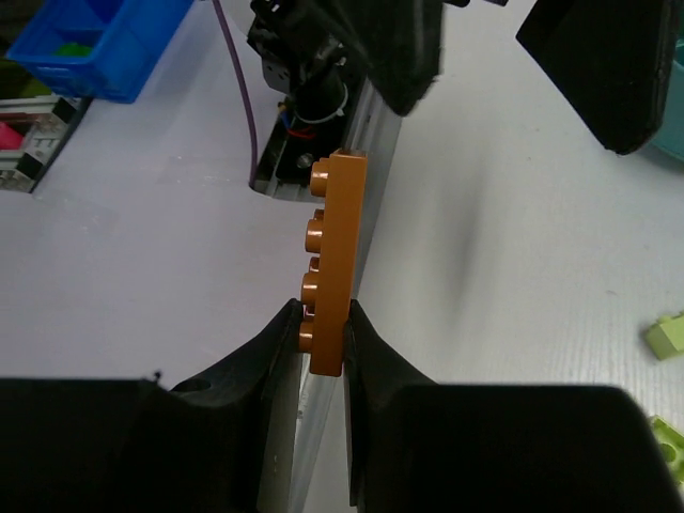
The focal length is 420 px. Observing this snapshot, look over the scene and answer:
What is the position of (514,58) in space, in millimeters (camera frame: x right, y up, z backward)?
(185, 220, -446)

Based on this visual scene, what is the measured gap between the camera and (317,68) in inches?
15.78

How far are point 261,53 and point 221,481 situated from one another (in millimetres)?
402

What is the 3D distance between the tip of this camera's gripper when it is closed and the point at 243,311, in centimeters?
28.4

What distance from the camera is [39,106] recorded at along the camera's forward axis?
674 mm

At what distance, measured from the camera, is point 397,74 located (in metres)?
0.091

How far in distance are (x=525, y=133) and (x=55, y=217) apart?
61.5cm

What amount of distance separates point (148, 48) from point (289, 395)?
720mm

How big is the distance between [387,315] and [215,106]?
1.298ft

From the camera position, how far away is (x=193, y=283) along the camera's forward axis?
1.485 feet

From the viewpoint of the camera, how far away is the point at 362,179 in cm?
10.9

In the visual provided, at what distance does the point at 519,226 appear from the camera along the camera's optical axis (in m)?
0.366

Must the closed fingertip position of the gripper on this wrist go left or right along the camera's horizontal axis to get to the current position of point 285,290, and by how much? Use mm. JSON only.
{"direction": "left", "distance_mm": 49}

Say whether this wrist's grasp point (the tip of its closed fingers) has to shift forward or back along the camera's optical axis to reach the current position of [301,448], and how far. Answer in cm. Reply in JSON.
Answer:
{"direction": "forward", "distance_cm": 19.4}

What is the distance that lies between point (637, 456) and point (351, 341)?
7.6cm

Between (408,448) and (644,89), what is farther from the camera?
(644,89)

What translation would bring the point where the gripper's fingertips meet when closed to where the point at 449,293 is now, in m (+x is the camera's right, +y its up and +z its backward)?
(0.099, -0.010, -0.212)

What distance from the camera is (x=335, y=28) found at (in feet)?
0.362

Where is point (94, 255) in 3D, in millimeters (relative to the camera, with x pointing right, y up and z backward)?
(-313, 9, -524)

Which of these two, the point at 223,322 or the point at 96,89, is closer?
the point at 223,322

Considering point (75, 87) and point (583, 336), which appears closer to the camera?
point (583, 336)

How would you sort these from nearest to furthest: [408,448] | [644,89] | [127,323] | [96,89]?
[408,448]
[644,89]
[127,323]
[96,89]

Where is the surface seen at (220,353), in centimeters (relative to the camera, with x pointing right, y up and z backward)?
(-11.8, -8.7, -40.4)

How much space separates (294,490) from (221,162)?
1.235 ft

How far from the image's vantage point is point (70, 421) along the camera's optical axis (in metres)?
0.032

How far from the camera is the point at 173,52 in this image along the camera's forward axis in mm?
668

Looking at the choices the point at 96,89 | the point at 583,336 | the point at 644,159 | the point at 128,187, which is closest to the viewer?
the point at 583,336
